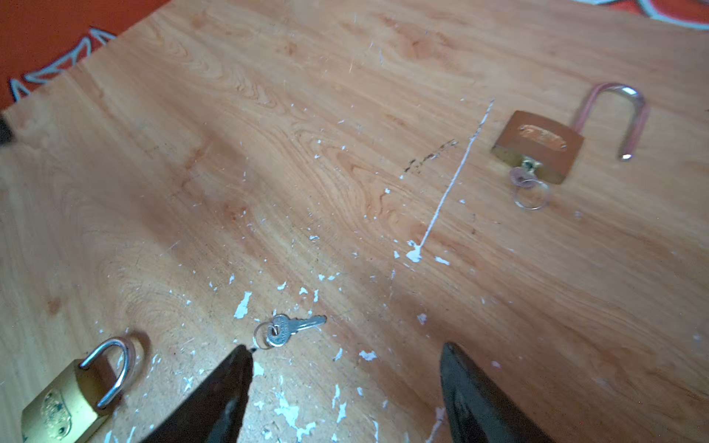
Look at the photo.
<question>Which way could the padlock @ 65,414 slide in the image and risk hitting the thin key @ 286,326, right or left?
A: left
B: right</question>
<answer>B</answer>
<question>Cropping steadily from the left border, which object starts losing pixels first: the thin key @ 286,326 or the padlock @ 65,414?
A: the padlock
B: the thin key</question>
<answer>A</answer>
